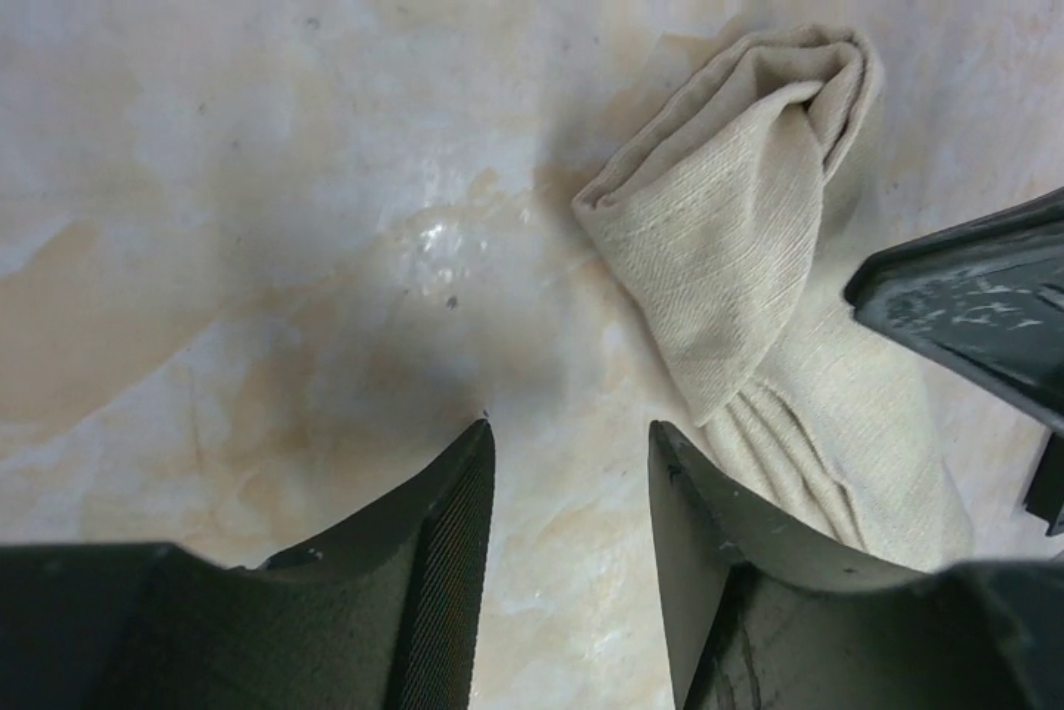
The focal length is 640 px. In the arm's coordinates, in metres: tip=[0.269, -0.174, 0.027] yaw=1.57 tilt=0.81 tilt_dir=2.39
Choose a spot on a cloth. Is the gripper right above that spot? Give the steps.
Cloth: at (724, 213)
Going straight down, the gripper lands at: (537, 417)
Gap right in the image: about 0.033 m
Gap up in the image: about 0.051 m
Image right, in the arm's axes = (cos(yaw), sin(yaw)) = (cos(1.57), sin(1.57)) = (0.001, 1.000)
Image up, in the arm's axes = (-sin(yaw), cos(yaw)) = (-1.000, 0.001)
Move = gap right * image right + gap up * image up = 0.033 * (0.001, 1.000) + 0.051 * (-1.000, 0.001) = (-0.051, 0.033) m
Target = tip + move = (0.269, -0.174) + (-0.051, 0.033) = (0.218, -0.141) m
Length of the move = sqrt((-0.051)^2 + 0.033^2) = 0.061 m
Lined up (within 0.02 m)? 0.061 >= 0.02, so no
